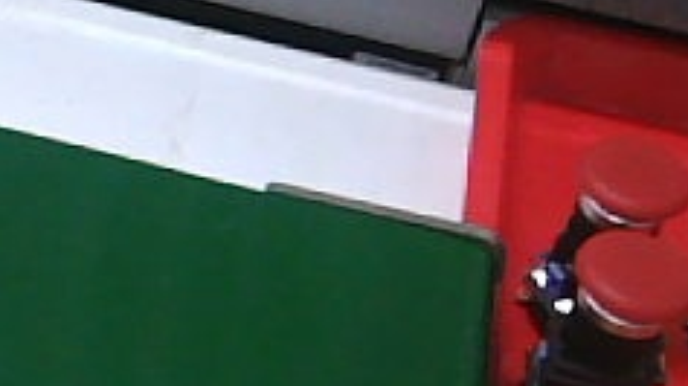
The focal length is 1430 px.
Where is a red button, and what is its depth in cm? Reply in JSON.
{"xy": [631, 175], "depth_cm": 47.3}
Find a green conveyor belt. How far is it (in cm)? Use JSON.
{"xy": [65, 343], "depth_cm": 40.6}
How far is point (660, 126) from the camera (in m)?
0.615
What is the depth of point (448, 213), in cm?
56.8
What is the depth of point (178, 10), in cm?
63.8
